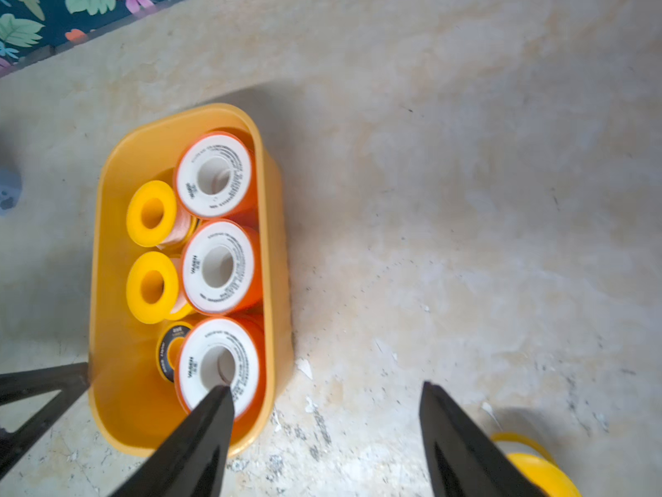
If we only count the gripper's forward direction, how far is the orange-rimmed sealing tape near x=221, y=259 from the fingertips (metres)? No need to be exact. 0.13 m.
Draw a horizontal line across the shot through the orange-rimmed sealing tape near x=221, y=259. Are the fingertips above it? No.
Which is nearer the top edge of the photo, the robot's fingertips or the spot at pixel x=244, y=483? The robot's fingertips.
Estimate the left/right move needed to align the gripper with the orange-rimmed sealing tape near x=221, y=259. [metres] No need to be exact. 0.08 m left.
